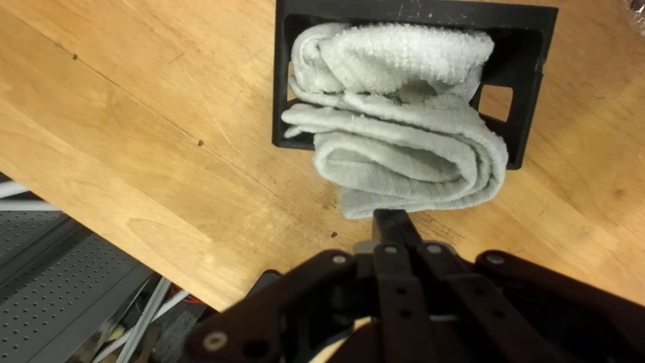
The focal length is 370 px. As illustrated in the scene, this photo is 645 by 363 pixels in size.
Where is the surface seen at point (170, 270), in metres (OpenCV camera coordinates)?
(-0.162, 0.092, 0.390)

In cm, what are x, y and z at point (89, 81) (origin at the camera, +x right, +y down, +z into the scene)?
(-21.6, -9.4, 34.1)

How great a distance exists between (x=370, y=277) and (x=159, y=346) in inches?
67.02

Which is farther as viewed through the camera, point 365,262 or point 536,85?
point 536,85

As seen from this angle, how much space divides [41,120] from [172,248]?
0.573 ft

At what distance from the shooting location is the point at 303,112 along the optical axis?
195 mm

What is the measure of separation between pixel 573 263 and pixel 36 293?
1.104m

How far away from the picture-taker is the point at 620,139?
309 mm

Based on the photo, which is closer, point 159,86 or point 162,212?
point 159,86

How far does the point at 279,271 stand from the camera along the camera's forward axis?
0.378 m

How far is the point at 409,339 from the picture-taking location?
77mm

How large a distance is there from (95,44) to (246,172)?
174 millimetres

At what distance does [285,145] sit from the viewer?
20.2 cm

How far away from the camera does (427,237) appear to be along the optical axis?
351 mm

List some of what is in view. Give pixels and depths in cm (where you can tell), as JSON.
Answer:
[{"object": "pale cloth", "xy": [403, 121], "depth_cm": 18.1}, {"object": "black box", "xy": [429, 13]}]

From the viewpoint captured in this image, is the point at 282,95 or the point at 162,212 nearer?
the point at 282,95

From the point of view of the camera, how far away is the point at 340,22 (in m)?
0.194

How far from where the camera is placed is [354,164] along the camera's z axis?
0.196 meters
